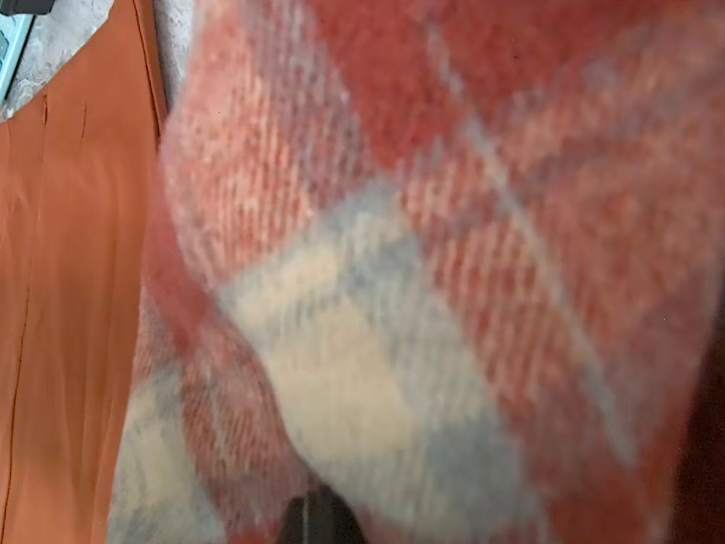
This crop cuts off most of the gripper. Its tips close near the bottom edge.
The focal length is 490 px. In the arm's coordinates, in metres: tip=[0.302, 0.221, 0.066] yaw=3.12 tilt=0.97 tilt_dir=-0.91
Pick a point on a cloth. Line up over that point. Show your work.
Cloth: pixel (41, 332)
Spot straight below the gripper: (472, 480)
Gap right in the picture ~ -0.331 m
Gap up in the picture ~ 0.052 m
Picture right, in the arm's axes = (cos(yaw), sin(yaw)) = (cos(3.12), sin(3.12)) = (-1.000, 0.022)
Picture up, in the arm's axes = (-sin(yaw), cos(yaw)) = (-0.022, -1.000)
Move = gap right * picture right + gap up * picture up = -0.331 * (-1.000, 0.022) + 0.052 * (-0.022, -1.000) = (0.330, -0.059) m
Goal = tip + move = (0.302, 0.221) + (0.330, -0.059) = (0.632, 0.162) m
Distance to move = sqrt(0.330**2 + (-0.059)**2) = 0.335 m
Lined up before the move (within 0.02 m)? 0.335 >= 0.02, so no
